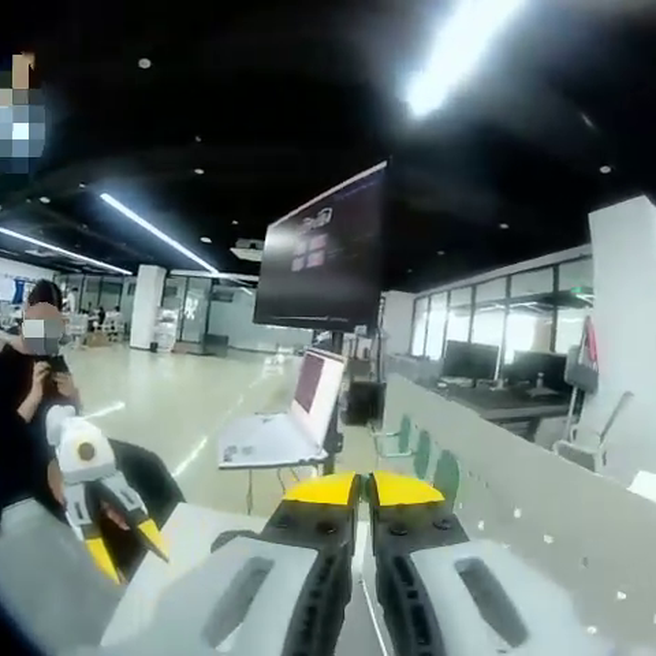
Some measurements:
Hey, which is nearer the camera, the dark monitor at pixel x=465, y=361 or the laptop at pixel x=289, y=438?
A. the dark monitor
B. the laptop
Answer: B. the laptop
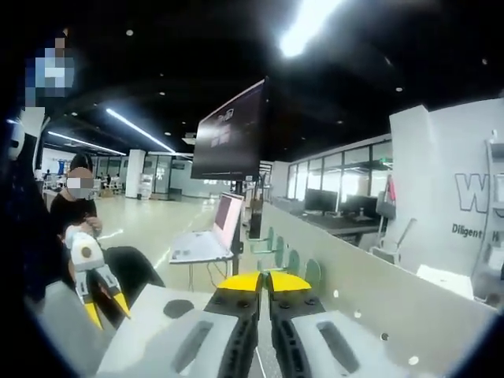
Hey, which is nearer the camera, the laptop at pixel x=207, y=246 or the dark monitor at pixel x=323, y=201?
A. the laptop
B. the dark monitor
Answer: A. the laptop
